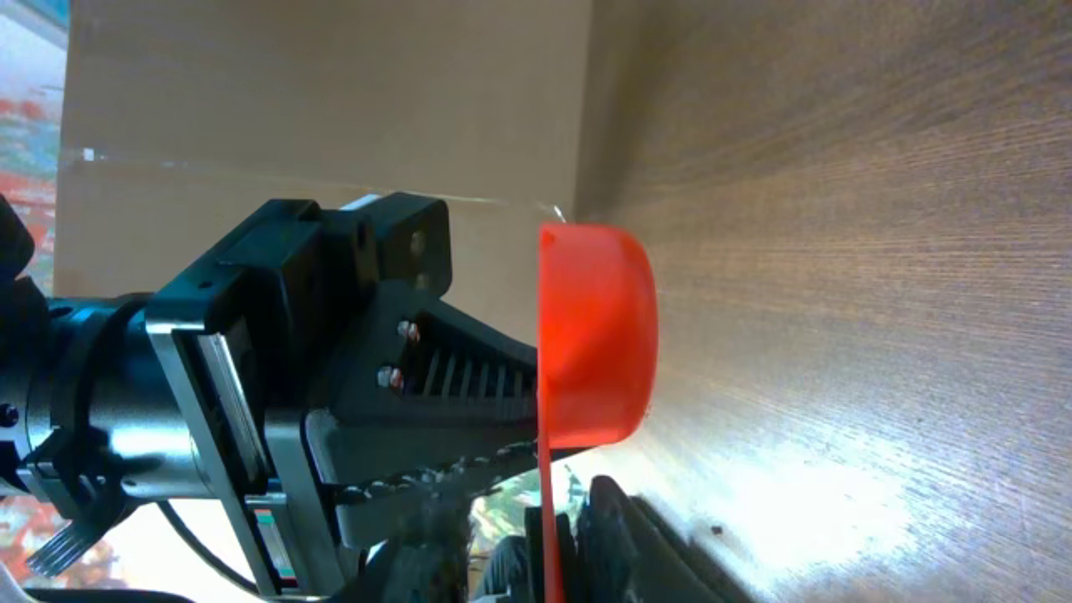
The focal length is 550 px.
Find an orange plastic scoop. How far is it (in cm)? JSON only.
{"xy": [597, 283], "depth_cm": 12.1}
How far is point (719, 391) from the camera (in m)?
0.438
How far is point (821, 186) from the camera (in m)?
0.340
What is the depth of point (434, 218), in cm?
21.7
